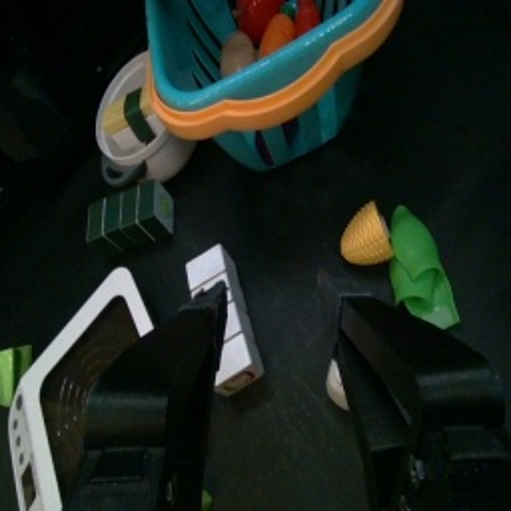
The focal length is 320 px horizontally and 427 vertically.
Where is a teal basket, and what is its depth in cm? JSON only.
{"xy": [292, 128], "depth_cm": 27.7}
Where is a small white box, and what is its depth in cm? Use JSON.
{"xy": [240, 364], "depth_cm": 24.7}
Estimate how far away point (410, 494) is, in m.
0.077
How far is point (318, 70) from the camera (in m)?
0.195
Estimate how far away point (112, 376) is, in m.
0.076
